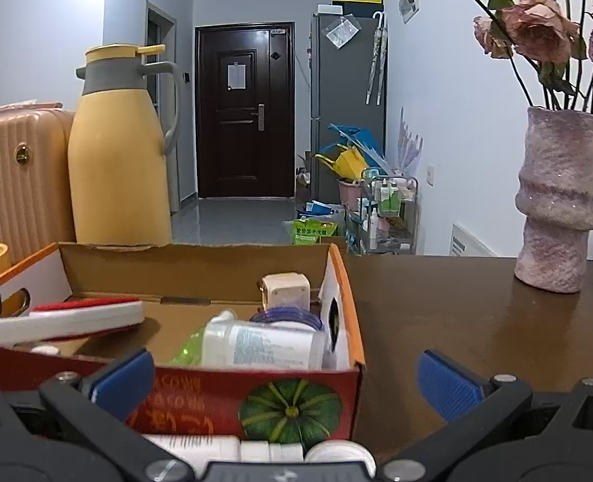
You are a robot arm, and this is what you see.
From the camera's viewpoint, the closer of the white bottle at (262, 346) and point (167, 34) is the white bottle at (262, 346).
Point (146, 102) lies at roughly 0.48 meters from the camera.
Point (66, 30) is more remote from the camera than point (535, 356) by 1.94 meters.
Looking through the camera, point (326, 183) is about 3.06 meters away.
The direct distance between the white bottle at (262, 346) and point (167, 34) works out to 4.27 meters.
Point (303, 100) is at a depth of 4.44 meters.
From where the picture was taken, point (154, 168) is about 0.50 meters away.
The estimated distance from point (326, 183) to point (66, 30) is 2.29 meters.
